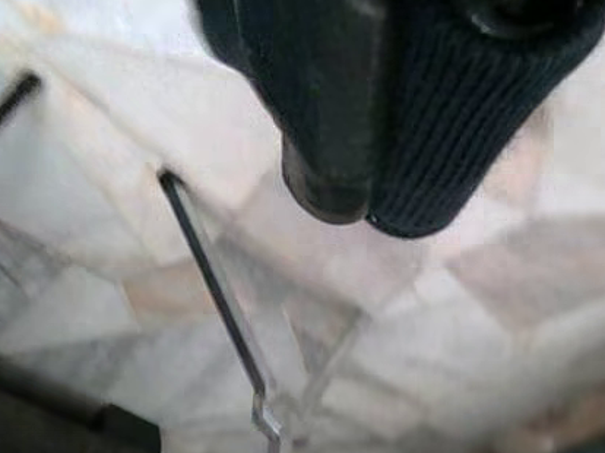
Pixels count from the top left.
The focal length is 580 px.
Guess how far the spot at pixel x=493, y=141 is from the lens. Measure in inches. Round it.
about 3 inches
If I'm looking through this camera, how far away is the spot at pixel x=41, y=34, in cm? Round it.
about 72 centimeters
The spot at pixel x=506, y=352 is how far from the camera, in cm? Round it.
about 109 centimeters
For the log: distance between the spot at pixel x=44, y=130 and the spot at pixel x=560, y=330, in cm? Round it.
about 92 centimeters
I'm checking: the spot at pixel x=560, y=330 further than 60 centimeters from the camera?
yes
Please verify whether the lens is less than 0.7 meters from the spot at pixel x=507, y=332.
no
